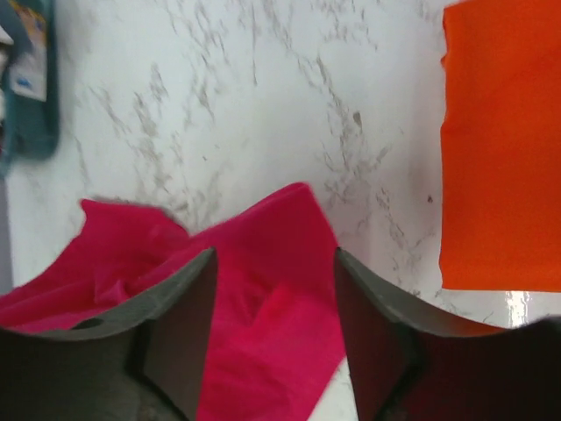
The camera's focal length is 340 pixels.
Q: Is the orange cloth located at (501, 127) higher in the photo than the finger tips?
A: Yes.
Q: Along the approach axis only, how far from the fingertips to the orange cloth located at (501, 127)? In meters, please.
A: 0.101 meters.
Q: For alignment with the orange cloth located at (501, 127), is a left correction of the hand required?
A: No.
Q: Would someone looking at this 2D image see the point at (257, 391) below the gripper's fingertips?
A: Yes.
